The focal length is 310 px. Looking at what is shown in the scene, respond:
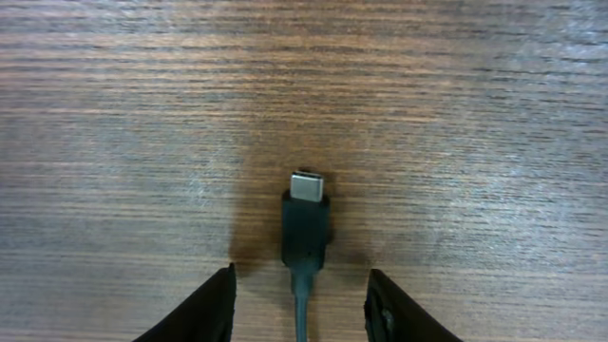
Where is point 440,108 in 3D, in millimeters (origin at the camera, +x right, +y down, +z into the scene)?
(31, -14, 68)

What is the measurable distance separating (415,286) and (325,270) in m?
0.030

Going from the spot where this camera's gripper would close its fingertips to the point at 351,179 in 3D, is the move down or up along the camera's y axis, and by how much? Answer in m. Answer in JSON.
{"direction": "up", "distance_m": 0.033}

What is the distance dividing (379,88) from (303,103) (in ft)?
0.055

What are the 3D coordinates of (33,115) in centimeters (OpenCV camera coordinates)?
(-6.4, -1.3, 7.3)

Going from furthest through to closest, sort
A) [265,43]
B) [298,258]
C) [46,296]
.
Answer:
[46,296]
[298,258]
[265,43]

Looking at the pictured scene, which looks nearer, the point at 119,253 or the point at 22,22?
the point at 22,22

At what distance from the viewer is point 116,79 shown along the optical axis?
2.67 inches

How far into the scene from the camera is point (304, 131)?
0.237ft

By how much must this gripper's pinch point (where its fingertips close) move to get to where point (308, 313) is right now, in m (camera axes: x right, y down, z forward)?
(0.003, 0.015, 0.013)

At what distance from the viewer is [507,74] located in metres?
0.064

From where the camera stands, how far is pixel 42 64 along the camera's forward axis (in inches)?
2.63

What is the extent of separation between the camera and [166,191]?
8.3 centimetres

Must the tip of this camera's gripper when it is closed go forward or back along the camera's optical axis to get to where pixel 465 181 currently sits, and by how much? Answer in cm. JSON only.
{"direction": "back", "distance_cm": 1.7}

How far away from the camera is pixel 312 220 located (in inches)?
3.15

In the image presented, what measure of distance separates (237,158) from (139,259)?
0.170 ft

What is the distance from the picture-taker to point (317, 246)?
0.275ft

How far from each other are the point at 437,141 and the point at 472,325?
0.076 meters

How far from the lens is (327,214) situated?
3.12 inches

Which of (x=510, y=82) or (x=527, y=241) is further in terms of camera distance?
(x=527, y=241)

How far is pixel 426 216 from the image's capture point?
83 millimetres

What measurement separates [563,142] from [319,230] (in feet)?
0.201

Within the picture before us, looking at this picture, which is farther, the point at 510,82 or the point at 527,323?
the point at 527,323

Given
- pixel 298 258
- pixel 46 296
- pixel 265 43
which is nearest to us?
pixel 265 43

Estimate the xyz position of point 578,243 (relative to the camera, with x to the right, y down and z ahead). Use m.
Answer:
(0.078, 0.021, 0.086)

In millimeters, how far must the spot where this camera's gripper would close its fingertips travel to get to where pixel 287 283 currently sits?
7
